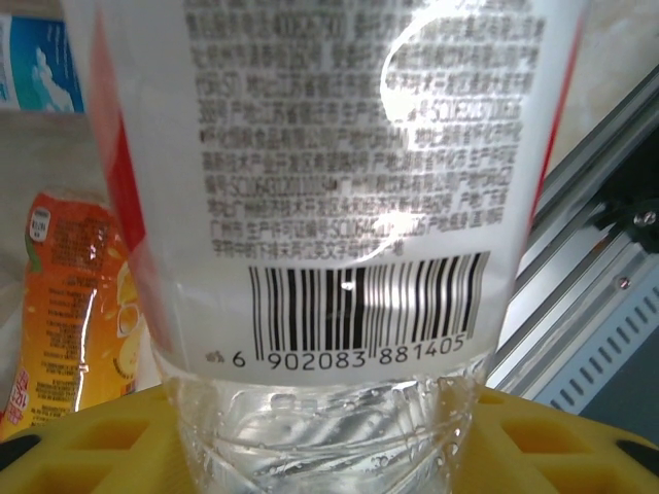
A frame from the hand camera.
**Check if pixel x=42, y=253 is closer to camera than pixel x=546, y=279. Write 1 for yes and 0 for no.**
1

**Work out how far the orange-labelled bottle located at x=72, y=298 is from the camera's viewpoint.**
18.6 centimeters

**Which of pixel x=242, y=363 and pixel x=611, y=96 is at the front, depth-wise?**
pixel x=242, y=363

**I need the depth offset of pixel x=482, y=445 relative to pixel x=107, y=125, please.**
2.3 centimeters

**From the camera, how far is pixel x=427, y=351?**
5.5 centimeters

**How far apart, point to point, are pixel x=482, y=445 and the orange-labelled bottle located at x=72, y=298?**
18.6 centimeters

